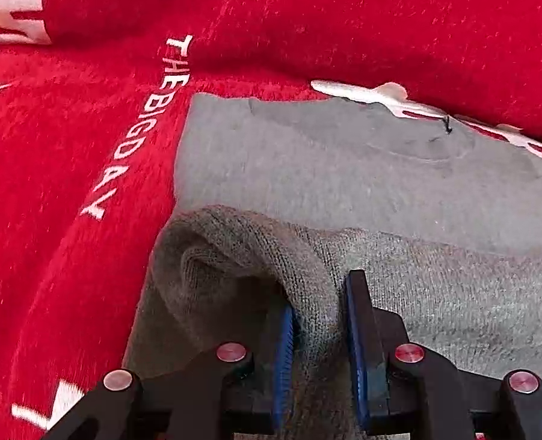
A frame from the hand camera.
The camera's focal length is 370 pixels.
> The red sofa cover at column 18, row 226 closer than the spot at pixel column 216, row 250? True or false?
False
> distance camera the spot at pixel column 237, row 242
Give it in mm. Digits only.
118
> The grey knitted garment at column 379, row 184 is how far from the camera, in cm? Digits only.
28.7
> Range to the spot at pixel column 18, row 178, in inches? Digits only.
10.7
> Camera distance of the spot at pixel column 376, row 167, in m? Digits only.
0.306
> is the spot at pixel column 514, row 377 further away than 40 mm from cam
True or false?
True
